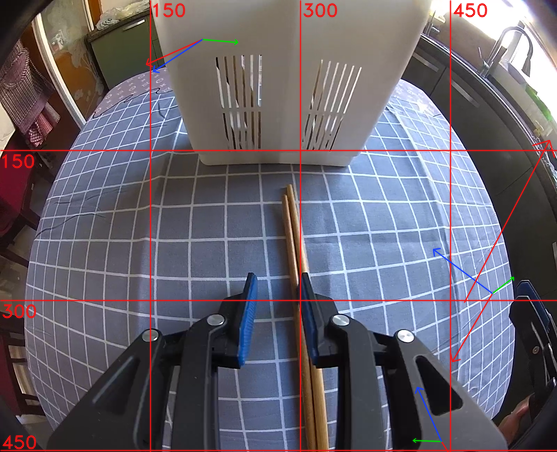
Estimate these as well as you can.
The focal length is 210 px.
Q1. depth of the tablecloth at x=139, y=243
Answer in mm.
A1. Close to 137mm.

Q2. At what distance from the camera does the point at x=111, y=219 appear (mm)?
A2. Approximately 143mm.

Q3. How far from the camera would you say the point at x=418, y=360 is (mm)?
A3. It's about 51mm away.

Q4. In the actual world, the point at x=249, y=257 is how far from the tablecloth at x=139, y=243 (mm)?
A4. The distance is about 85mm.

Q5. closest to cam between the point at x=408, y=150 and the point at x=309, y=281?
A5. I'd say the point at x=309, y=281.

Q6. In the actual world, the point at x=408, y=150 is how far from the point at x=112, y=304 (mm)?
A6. About 312mm.

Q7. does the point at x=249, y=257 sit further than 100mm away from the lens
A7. yes

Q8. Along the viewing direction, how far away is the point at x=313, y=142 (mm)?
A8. Its depth is about 143mm.

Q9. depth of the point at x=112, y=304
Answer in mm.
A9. 117mm, roughly.

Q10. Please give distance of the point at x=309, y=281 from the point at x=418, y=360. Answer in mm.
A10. Roughly 68mm in a straight line.

